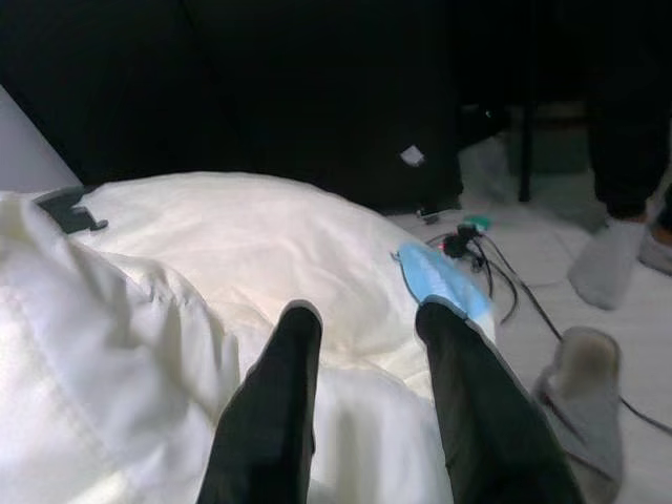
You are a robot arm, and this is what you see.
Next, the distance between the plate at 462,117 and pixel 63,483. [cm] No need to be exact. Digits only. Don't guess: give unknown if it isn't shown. unknown
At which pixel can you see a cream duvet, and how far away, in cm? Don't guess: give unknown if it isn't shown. 264,242, 32cm
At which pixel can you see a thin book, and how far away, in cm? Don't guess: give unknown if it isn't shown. unknown
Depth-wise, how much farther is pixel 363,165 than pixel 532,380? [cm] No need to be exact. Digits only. 27
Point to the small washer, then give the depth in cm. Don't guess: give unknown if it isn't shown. unknown
